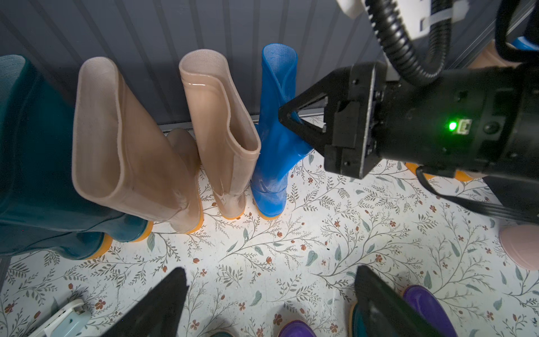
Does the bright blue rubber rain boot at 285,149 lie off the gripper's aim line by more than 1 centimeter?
Yes.

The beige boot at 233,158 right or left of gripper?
Left.

